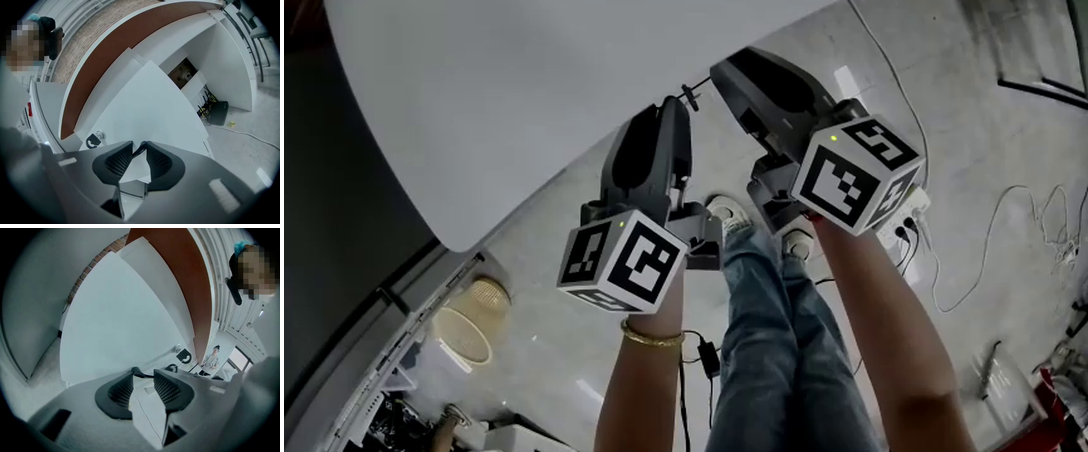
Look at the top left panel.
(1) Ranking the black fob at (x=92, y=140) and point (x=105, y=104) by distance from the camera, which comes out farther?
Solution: point (x=105, y=104)
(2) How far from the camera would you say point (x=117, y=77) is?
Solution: about 5.1in
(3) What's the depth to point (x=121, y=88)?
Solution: about 5.3in
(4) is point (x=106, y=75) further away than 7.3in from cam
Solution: no
